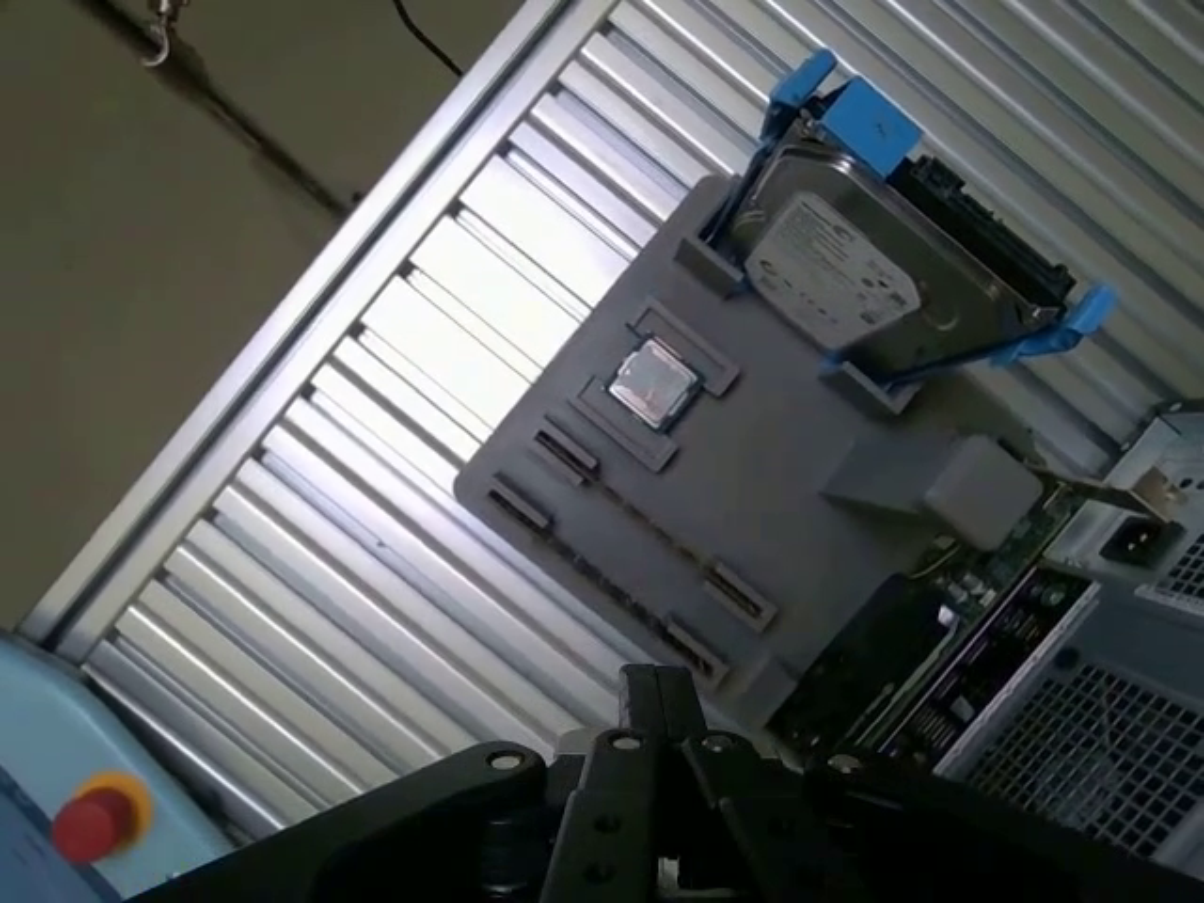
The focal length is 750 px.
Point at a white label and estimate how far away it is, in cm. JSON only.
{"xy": [813, 264], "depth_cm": 29.0}
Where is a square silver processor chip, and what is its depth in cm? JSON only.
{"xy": [653, 384], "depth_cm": 35.5}
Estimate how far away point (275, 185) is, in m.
1.093
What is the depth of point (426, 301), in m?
0.371
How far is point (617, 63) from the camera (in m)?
0.371
